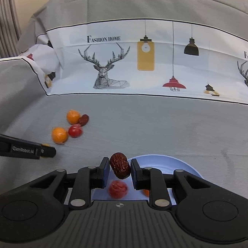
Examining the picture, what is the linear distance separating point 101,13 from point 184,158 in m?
0.540

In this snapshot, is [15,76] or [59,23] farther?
[59,23]

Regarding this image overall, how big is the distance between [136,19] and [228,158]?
50.4 cm

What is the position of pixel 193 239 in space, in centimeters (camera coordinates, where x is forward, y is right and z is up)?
(3.3, 2.5, -4.0)

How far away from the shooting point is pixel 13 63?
0.321 m

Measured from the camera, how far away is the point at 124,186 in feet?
0.686

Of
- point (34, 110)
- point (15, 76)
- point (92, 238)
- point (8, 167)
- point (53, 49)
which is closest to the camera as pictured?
point (92, 238)

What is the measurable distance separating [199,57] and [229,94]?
16.8cm

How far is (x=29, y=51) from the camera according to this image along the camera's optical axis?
410mm

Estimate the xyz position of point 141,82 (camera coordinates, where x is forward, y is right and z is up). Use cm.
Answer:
(46.8, 5.8, 14.3)

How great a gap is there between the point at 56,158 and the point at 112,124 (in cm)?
15.5

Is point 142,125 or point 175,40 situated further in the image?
point 175,40

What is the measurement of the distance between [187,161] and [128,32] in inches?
17.75

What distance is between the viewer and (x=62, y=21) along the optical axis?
0.417 metres

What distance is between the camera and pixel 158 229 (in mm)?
40

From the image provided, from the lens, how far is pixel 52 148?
0.211 meters

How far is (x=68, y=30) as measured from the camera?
1.423 ft

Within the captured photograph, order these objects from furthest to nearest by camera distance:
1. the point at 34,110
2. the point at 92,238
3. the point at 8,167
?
the point at 34,110 > the point at 8,167 > the point at 92,238

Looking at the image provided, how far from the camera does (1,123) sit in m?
0.282

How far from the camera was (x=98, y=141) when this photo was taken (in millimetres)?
308

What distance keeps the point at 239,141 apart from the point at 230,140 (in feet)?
0.097

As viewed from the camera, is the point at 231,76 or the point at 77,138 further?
the point at 231,76

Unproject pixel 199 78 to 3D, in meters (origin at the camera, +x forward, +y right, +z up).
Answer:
(0.446, 0.275, 0.165)
